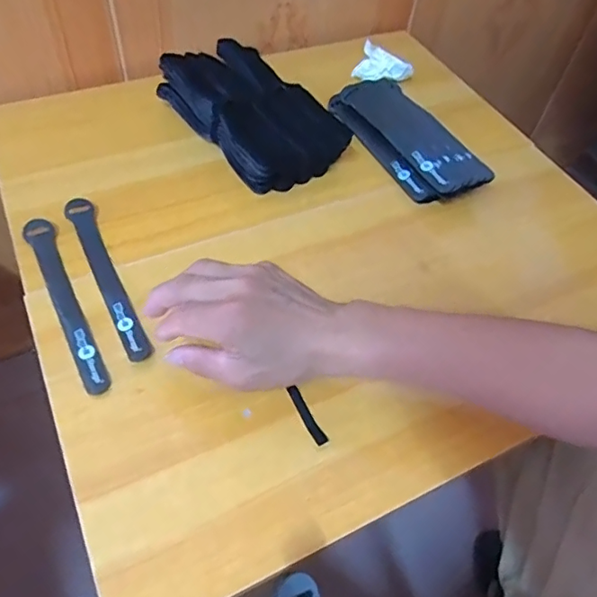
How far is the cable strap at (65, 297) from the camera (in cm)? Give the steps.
Endpoints: (34, 219), (103, 392)
True size: about 16.3 cm
Size in the image = sqrt((103 - 34)^2 + (392 - 219)^2) = 186 px
Focal length: about 530 px
Distance from the camera = focal length * true size / size in the image = 530 * 16.3 / 186 = 46.4 cm
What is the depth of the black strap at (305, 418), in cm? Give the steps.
Endpoints: (288, 386), (323, 445)
True size: about 5.3 cm
Size in the image = sqrt((323 - 288)^2 + (445 - 386)^2) = 69 px
Distance from the camera = focal length * true size / size in the image = 530 * 5.3 / 69 = 40.7 cm
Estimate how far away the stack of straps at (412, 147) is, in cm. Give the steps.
Endpoints: (345, 86), (460, 193)
True size: about 18.0 cm
Size in the image = sqrt((460 - 345)^2 + (193 - 86)^2) = 157 px
Distance from the camera = focal length * true size / size in the image = 530 * 18.0 / 157 = 60.8 cm
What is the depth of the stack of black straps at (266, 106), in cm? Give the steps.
Endpoints: (172, 53), (303, 183)
True size: about 20.6 cm
Size in the image = sqrt((303 - 172)^2 + (183 - 53)^2) = 185 px
Distance from the camera = focal length * true size / size in the image = 530 * 20.6 / 185 = 59.0 cm
